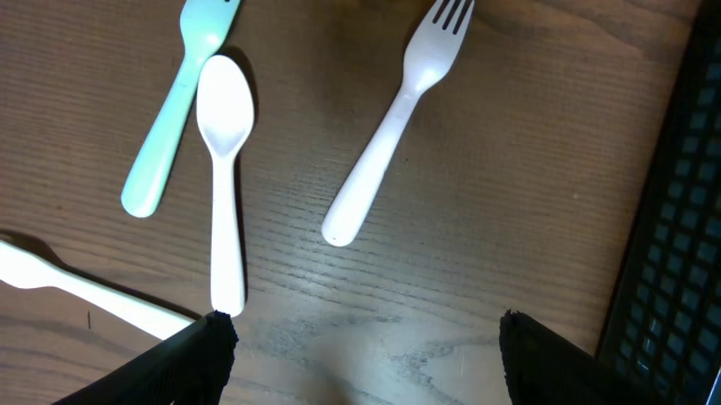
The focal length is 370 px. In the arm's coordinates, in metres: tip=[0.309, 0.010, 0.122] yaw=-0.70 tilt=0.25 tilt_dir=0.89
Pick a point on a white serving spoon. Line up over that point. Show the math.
White serving spoon: pixel (227, 111)
Where the gripper would land: (363, 215)
Error right in the image ≈ -0.077 m
Error up in the image ≈ 0.061 m
Image right, in the arm's axes = (cos(yaw), sin(yaw)) = (cos(-0.70), sin(-0.70)) = (0.765, -0.644)
Image up, in the arm's axes = (-sin(yaw), cos(yaw)) = (0.644, 0.765)
Move = error right · image right + error up · image up = -0.077 · (0.765, -0.644) + 0.061 · (0.644, 0.765) = (-0.020, 0.096) m
New position = tip + move = (0.309, 0.010) + (-0.020, 0.096) = (0.289, 0.106) m
Length of the move = √((-0.020)² + 0.096²) = 0.098 m
Lined up to begin with (within 0.02 m)? 0.098 ≥ 0.02, so no
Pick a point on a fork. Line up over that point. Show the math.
Fork: pixel (434, 45)
Where the gripper would land: (363, 215)
Error right in the image ≈ 0.037 m
Error up in the image ≈ 0.095 m
Image right, in the arm's axes = (cos(yaw), sin(yaw)) = (cos(-0.70), sin(-0.70)) = (0.765, -0.644)
Image up, in the arm's axes = (-sin(yaw), cos(yaw)) = (0.644, 0.765)
Move = error right · image right + error up · image up = 0.037 · (0.765, -0.644) + 0.095 · (0.644, 0.765) = (0.089, 0.049) m
New position = tip + move = (0.309, 0.010) + (0.089, 0.049) = (0.398, 0.059) m
Length of the move = √(0.089² + 0.049²) = 0.102 m
Lined up to begin with (within 0.02 m)? 0.102 ≥ 0.02, so no
